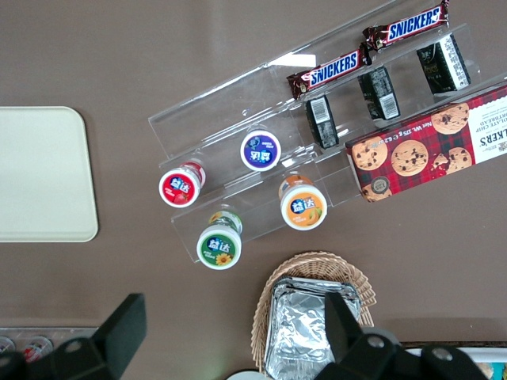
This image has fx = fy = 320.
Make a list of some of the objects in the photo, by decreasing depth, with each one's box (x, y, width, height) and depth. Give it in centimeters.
wicker basket: [251, 252, 125, 120], 59.8 cm
clear acrylic display stand: [149, 0, 333, 261], 55.5 cm
silver foil package: [265, 277, 95, 103], 55.2 cm
chocolate candy bar: [287, 43, 85, 57], 46.8 cm
chocolate candy bar: [306, 96, 33, 53], 44.4 cm
chocolate candy bar: [358, 66, 42, 54], 42.9 cm

